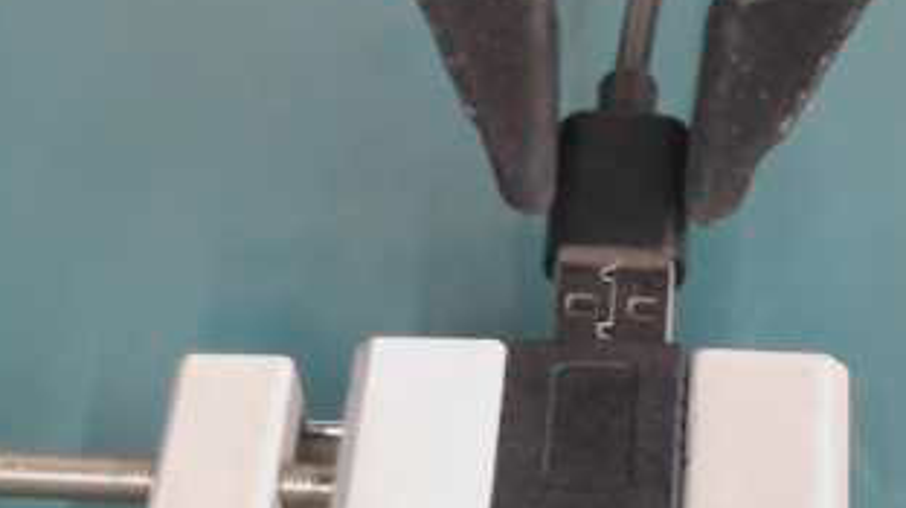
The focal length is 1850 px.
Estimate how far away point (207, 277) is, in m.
0.21
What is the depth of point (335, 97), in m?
0.23
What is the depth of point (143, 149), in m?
0.22
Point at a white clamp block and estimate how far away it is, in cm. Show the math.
Location: (233, 422)
Edge pixels: (154, 482), (278, 500)
Span in pixels = √((278 − 154)² + (500 − 482)²) = 125 px
Actual span ≈ 1.2 cm
Depth = focal length × actual span ÷ span in pixels = 1850 × 1.2 ÷ 125 = 17.8 cm
